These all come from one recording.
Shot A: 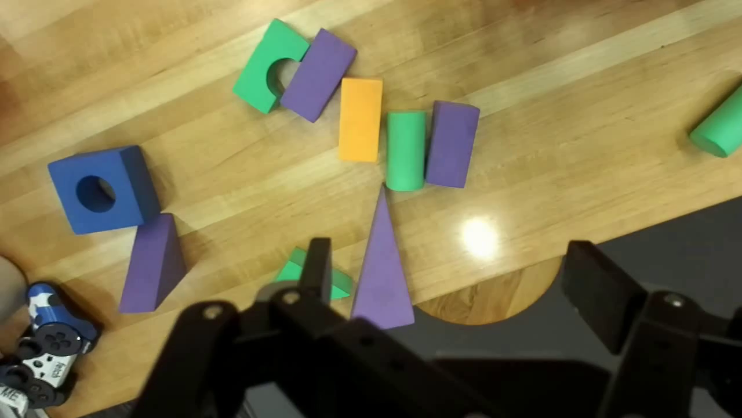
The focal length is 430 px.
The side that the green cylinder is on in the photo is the right.
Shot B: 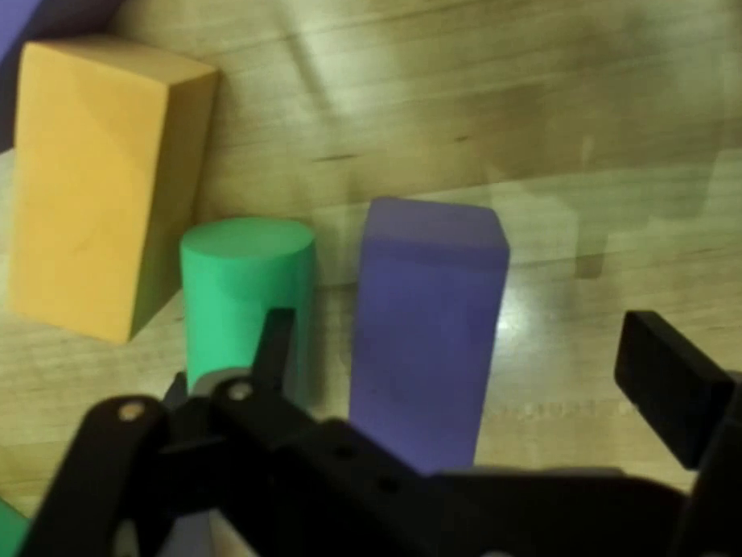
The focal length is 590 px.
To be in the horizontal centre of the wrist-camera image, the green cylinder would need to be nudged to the right.
